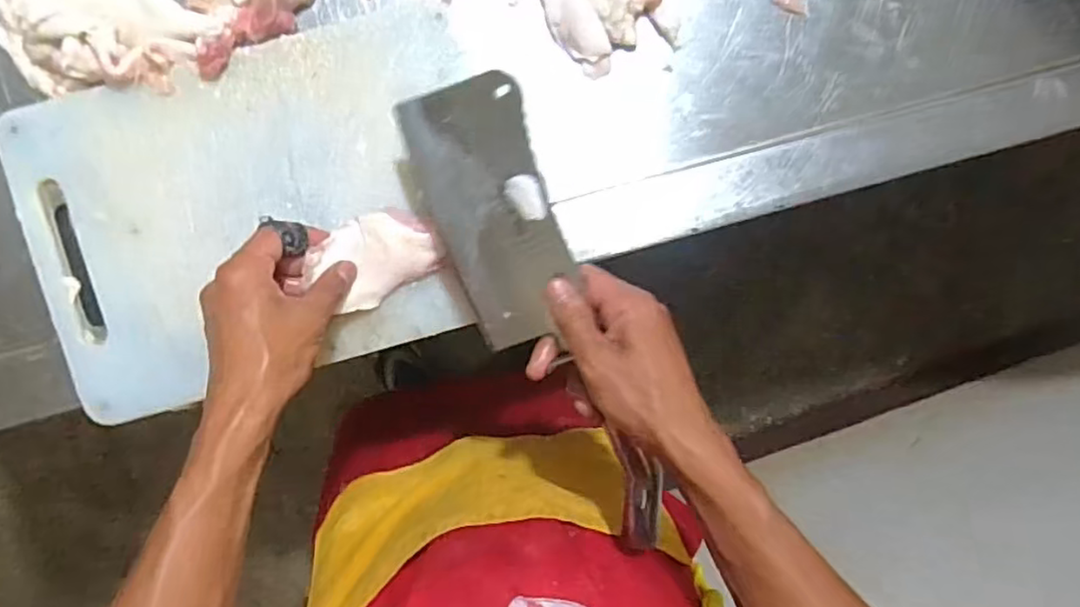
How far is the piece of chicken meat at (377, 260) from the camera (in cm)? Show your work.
Endpoints: (302, 287), (416, 217)
True span ≈ 9.6 cm
Apparent span = √((416 − 302)² + (287 − 217)²) = 134 px
Focal length ≈ 660 px
Distance from the camera = focal length × true span / apparent span = 660 × 9.6 / 134 = 47.3 cm
